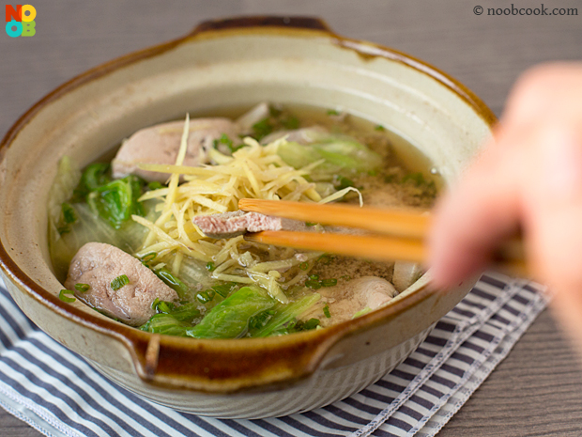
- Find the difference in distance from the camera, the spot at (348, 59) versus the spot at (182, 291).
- 8.4 cm
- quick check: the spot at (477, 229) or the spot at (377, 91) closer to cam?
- the spot at (477, 229)
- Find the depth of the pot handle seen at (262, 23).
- 40.0 cm
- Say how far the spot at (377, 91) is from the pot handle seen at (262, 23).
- 7.1 cm
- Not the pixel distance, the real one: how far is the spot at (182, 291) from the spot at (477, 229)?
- 15.1 cm
